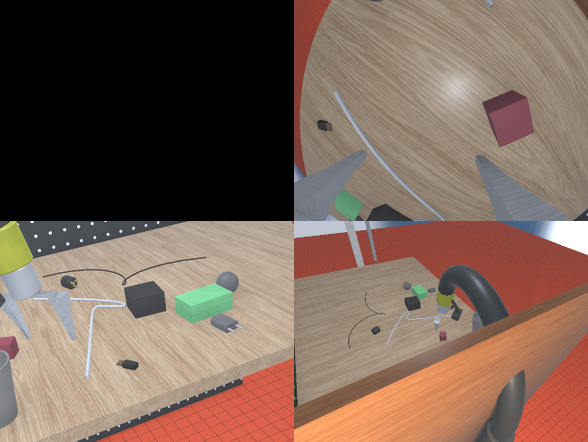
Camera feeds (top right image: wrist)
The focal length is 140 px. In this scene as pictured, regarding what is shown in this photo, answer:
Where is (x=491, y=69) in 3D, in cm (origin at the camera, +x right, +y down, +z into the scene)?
(4.5, -3.7, 11.3)

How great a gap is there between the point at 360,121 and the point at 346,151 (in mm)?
76

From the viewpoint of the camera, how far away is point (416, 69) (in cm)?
12.1

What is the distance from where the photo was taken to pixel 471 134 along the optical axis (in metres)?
0.135

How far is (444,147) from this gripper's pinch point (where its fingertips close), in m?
0.035

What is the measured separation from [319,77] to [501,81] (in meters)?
0.240

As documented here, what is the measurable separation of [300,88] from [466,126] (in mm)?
2307

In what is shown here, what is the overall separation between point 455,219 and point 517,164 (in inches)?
6.41

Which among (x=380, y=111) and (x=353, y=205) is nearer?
(x=380, y=111)

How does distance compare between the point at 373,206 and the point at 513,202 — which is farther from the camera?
the point at 373,206

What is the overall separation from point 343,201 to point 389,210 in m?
0.121

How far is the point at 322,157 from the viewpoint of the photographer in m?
0.199

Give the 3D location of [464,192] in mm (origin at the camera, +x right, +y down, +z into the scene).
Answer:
(33, 114, 165)

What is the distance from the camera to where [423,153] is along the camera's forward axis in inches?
5.92

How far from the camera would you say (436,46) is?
113 mm

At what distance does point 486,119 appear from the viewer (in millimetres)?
128

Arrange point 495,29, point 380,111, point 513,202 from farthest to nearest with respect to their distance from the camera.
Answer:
point 380,111
point 495,29
point 513,202

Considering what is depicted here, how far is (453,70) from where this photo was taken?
11.8 cm

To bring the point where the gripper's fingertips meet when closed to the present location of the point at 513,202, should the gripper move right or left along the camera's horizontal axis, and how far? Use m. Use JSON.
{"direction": "right", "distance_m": 0.062}

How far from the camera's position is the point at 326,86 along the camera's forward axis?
0.466ft

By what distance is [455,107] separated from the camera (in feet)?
0.421

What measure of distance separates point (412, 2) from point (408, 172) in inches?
7.82

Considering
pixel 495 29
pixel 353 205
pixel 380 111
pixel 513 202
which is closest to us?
pixel 513 202

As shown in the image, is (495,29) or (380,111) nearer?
(495,29)

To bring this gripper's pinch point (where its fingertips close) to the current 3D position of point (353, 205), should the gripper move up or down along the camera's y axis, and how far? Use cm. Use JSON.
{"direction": "down", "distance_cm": 17.3}

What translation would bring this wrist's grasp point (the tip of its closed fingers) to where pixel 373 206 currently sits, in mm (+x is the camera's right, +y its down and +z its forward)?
(-131, 173, 103)

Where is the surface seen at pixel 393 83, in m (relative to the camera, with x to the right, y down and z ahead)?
(-0.048, -0.027, 0.129)
